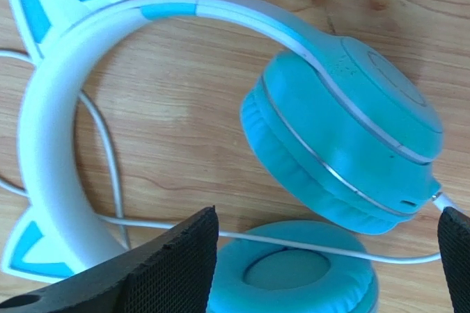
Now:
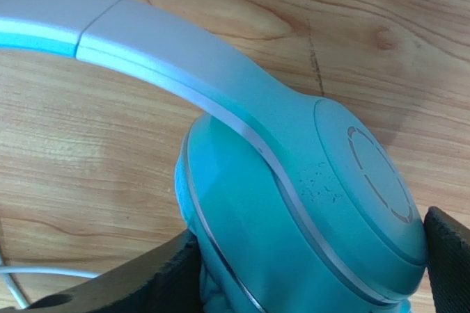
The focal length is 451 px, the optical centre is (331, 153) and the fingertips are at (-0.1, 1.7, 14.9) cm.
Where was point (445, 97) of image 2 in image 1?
[433, 45]
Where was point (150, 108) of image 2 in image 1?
[221, 72]
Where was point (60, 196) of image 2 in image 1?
[159, 153]
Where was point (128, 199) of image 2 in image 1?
[206, 153]
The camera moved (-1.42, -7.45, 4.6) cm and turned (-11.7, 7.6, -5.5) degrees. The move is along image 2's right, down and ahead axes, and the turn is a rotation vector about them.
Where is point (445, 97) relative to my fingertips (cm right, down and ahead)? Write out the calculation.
In image 1: (433, 45)
Lens distortion: small
With the camera's turn undone = (433, 45) rotated by (11.7, -7.6, 5.5) degrees = (391, -47)
Shift in y = -47 - 97 = -144 px
Pixels from centre = -47 - 153 = -200 px
Depth = (focal length · move down - pixels from centre · move ahead) / shift = (451 · (-7.45) - (-200) · 4.6) / (-144) = (-3359.95 - (-920)) / (-144) = -2439.95 / (-144) = 16.9 cm
Right of the camera = (x - centre x) · depth / focal length = (445 - 331) · 16.9 / 451 = 4.3 cm
Down from the camera = (y - centre y) · depth / focal length = (97 - 153) · 16.9 / 451 = -2.1 cm
Offset = (right, down, depth) - fingertips = (4.3, -2.1, 16.9) - (-0.1, 1.7, 14.9) = (4.4, -3.8, 2.0) cm
Would the fingertips close on that exact spot? no
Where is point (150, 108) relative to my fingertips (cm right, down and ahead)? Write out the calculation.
In image 1: (221, 72)
Lens distortion: small
With the camera's turn undone = (221, 72) rotated by (11.7, -7.6, 5.5) degrees = (160, -49)
Shift in y = -49 - 108 = -157 px
Pixels from centre = -49 - 153 = -202 px
Depth = (focal length · move down - pixels from centre · move ahead) / shift = (451 · (-7.45) - (-202) · 4.6) / (-157) = (-3359.95 - (-929.2)) / (-157) = -2430.75 / (-157) = 15.5 cm
Right of the camera = (x - centre x) · depth / focal length = (150 - 331) · 15.5 / 451 = -6.2 cm
Down from the camera = (y - centre y) · depth / focal length = (108 - 153) · 15.5 / 451 = -1.5 cm
Offset = (right, down, depth) - fingertips = (-6.2, -1.5, 15.5) - (-0.1, 1.7, 14.9) = (-6.1, -3.2, 0.6) cm
Would the fingertips close on that exact spot? no
